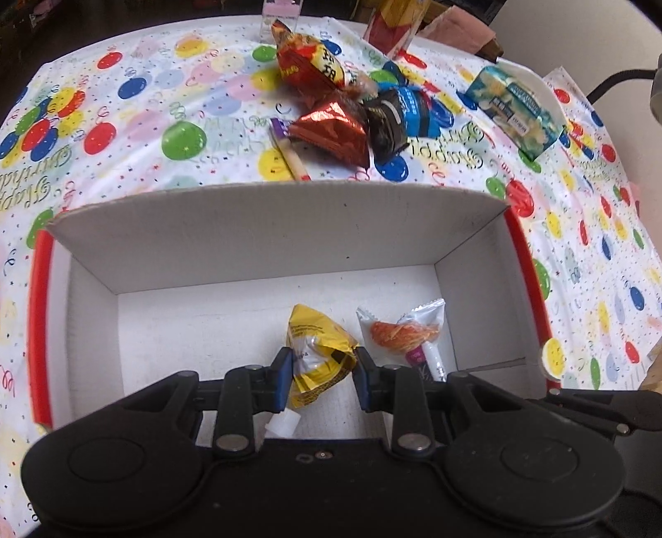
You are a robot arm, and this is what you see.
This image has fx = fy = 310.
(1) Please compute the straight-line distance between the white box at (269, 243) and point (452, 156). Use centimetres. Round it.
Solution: 28 cm
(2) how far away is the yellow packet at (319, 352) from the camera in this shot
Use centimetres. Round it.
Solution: 14 cm
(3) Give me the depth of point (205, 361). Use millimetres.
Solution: 202 mm
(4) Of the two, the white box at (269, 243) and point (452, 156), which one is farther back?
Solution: point (452, 156)
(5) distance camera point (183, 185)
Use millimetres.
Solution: 239 mm
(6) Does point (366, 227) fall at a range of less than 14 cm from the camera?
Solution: no
